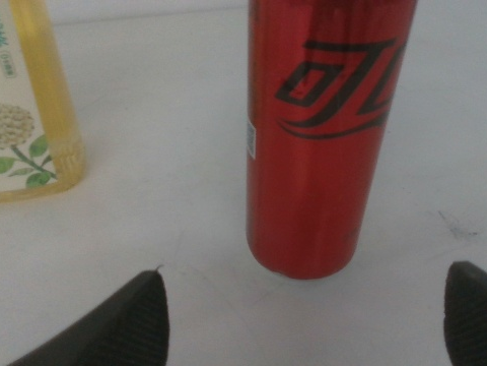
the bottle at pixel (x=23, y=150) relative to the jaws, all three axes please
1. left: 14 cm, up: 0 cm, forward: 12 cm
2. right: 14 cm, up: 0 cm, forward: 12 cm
1. left: 14 cm, up: 0 cm, forward: 12 cm
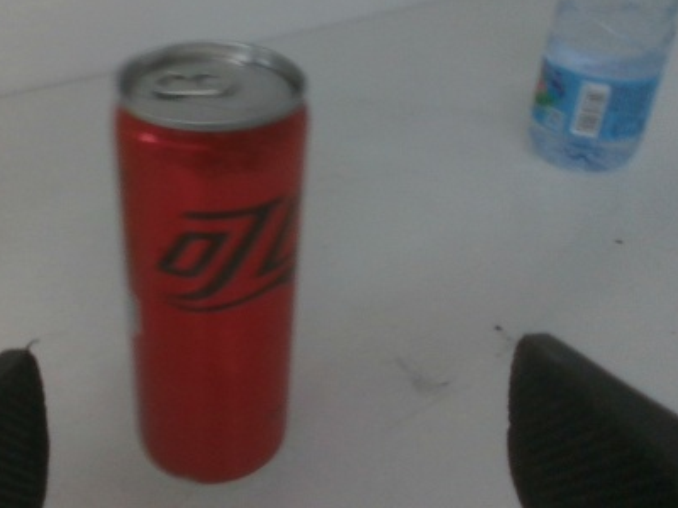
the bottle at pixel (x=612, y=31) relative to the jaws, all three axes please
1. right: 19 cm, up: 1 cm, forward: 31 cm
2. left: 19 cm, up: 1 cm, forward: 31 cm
1. right: 19 cm, up: 1 cm, forward: 31 cm
